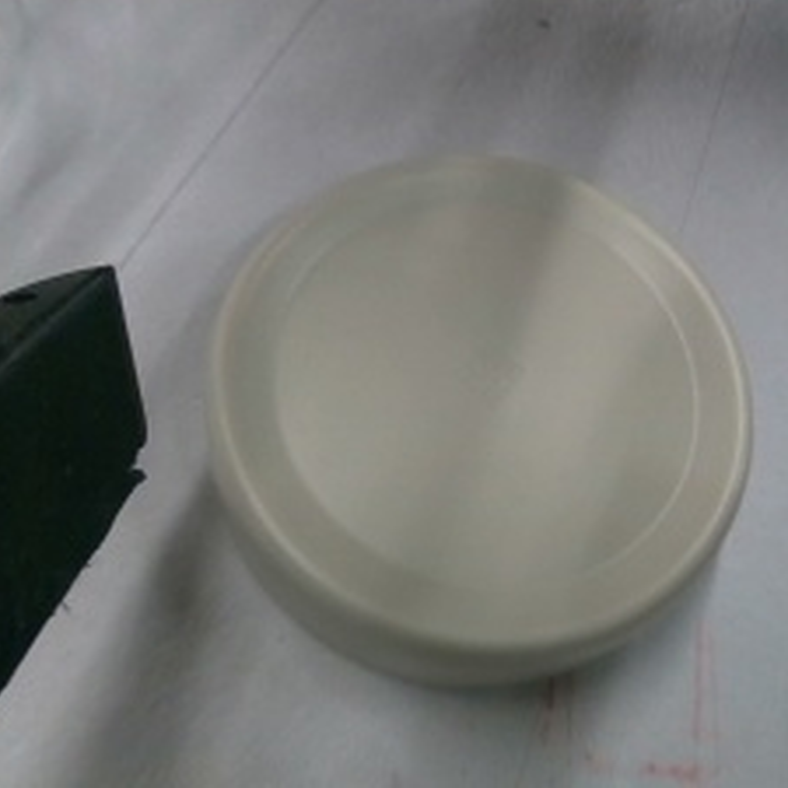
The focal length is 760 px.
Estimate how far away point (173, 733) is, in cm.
10.2
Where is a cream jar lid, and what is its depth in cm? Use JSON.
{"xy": [481, 411], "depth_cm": 11.0}
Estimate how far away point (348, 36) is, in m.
0.168
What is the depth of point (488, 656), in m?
0.097
